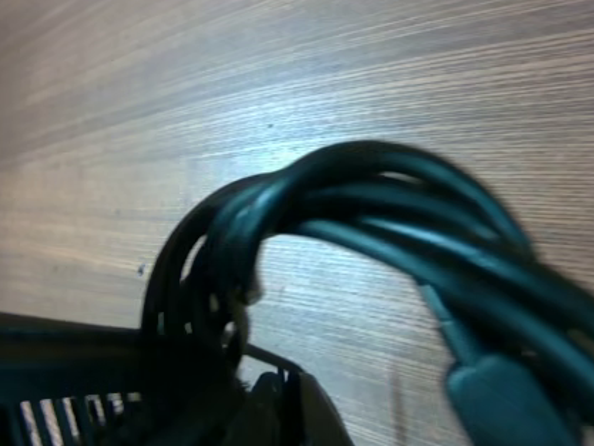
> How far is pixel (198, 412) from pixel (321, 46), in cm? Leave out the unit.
24.8
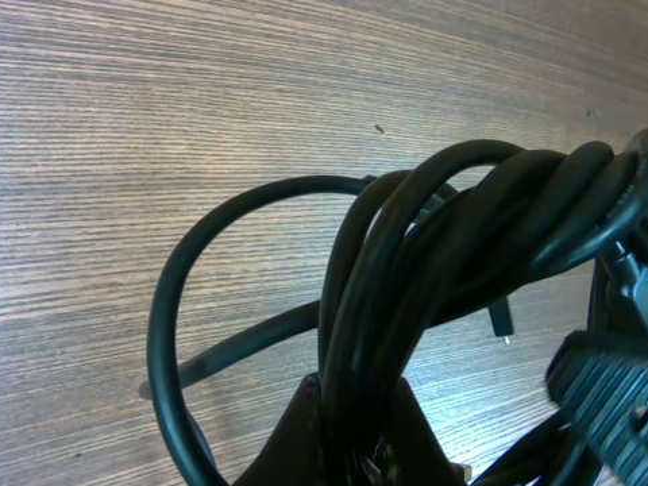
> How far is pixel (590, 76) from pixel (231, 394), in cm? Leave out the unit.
37.2
